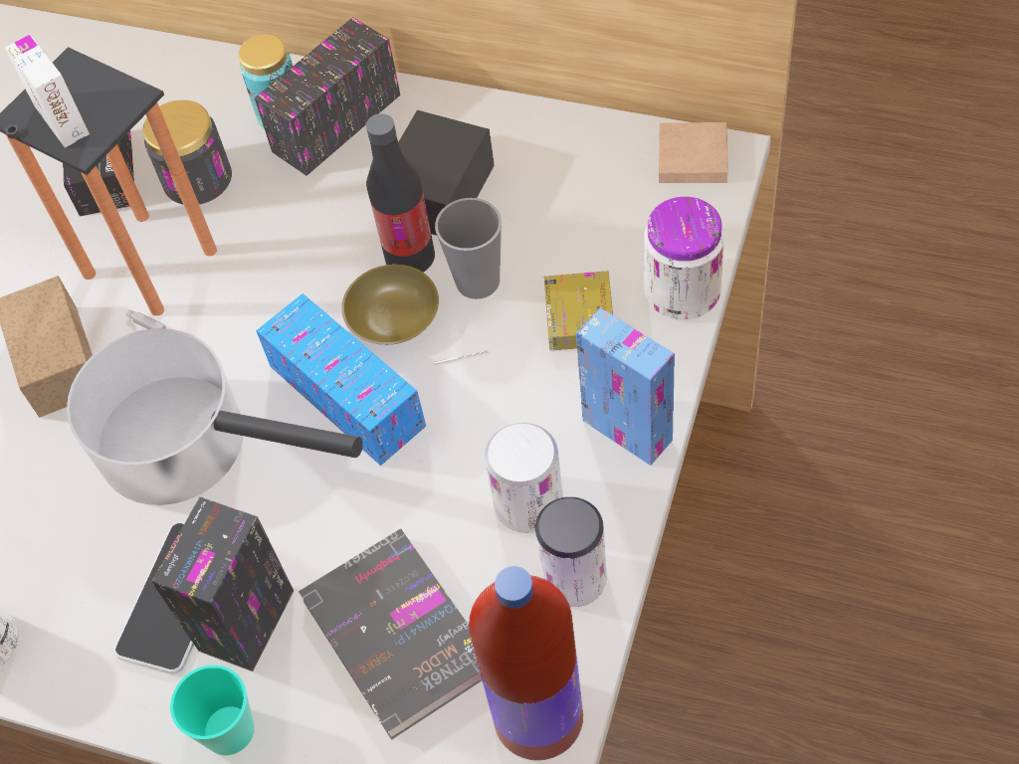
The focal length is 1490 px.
Euclidean the surface at (249,580)–the jar seen at (192,150)	0.6 m
the box seen at (573,304) depth (from camera)	1.7 m
camera distance the jar seen at (192,150) minus the surface at (253,635)	0.3 m
estimated depth of the cup seen at (213,709)	1.5 m
the surface at (352,445) z-depth	1.5 m
nearer of the surface at (380,591) and the surface at (753,241)	the surface at (380,591)
depth to the surface at (249,580)	1.4 m
